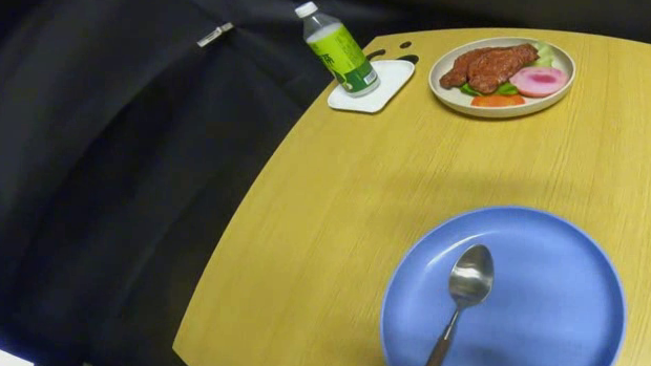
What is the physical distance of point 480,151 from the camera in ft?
1.159

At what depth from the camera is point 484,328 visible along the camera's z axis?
0.226 meters

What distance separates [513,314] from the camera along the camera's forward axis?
220mm

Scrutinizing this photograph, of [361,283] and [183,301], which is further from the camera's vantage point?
[183,301]

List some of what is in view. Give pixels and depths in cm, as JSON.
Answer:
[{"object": "round wooden table", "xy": [340, 216], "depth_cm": 40.1}, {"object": "blue plate", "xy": [561, 310], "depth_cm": 19.8}, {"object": "green-labelled bottle", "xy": [338, 50], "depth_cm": 47.6}, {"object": "metal spoon", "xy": [447, 331], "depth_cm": 23.6}]

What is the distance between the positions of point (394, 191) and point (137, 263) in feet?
2.241

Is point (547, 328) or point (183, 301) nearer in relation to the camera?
point (547, 328)

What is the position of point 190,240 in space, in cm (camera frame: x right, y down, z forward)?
(-35.3, 14.3, 83.1)

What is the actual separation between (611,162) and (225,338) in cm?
51.0

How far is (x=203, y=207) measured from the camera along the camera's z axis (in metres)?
0.848

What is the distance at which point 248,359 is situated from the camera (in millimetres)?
353

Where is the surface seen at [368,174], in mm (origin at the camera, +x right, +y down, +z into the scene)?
(51, -12, 422)

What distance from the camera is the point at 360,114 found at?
1.711 ft

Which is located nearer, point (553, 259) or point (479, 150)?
point (553, 259)

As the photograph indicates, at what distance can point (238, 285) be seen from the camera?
433 millimetres

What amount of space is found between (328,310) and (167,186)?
622mm

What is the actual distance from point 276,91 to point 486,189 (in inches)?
29.69

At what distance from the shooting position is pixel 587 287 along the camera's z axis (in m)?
0.195
